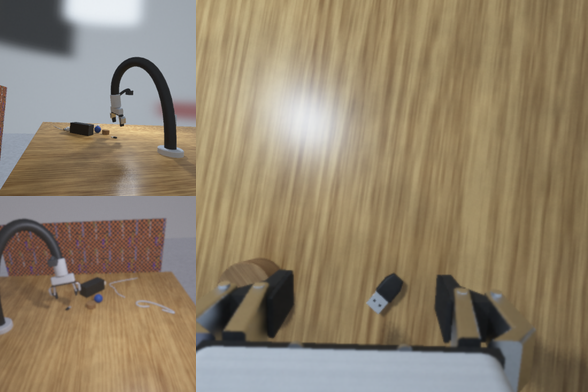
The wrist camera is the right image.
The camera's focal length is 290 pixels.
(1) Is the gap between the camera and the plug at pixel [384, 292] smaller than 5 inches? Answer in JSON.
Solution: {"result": false}
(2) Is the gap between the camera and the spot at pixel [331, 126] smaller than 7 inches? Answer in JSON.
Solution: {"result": false}
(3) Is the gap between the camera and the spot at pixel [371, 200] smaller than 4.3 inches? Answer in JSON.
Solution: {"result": false}
